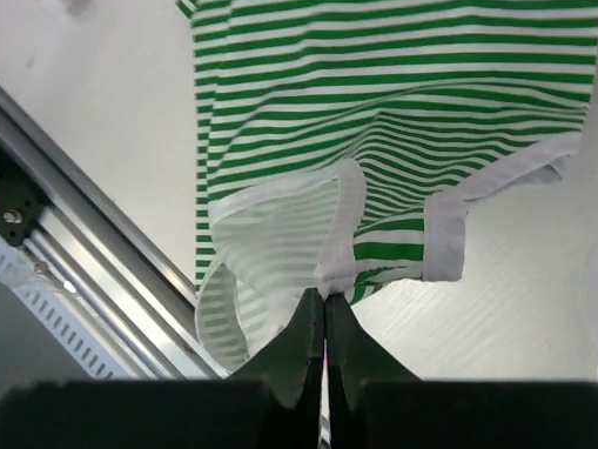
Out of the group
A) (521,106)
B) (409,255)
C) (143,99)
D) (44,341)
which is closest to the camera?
(409,255)

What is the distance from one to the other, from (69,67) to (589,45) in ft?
1.281

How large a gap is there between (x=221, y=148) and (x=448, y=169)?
0.148 meters

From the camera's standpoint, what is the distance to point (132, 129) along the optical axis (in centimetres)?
39.2

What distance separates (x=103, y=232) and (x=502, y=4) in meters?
0.364

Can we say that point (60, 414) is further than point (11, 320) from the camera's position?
No

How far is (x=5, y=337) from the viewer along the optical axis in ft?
1.685

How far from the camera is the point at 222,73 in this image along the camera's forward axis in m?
0.308

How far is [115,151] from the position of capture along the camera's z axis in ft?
1.322

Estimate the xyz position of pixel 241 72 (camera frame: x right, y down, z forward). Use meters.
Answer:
(-0.037, -0.098, 0.302)

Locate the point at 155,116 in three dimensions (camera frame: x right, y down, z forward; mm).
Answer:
(-115, -86, 381)

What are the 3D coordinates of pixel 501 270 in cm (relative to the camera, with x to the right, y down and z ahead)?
(13.5, 3.1, 29.6)

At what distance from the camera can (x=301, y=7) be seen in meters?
0.281

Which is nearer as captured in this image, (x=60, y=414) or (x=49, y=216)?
(x=60, y=414)

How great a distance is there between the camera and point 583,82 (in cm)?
24.8

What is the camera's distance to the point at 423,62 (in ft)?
0.879

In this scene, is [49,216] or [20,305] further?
[20,305]

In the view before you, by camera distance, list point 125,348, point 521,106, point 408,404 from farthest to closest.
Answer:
point 125,348, point 521,106, point 408,404

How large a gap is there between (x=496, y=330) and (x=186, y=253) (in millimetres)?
251

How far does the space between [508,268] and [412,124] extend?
0.116 m

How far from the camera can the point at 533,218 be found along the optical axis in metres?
0.283

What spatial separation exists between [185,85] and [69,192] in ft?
0.529

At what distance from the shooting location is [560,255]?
280 mm
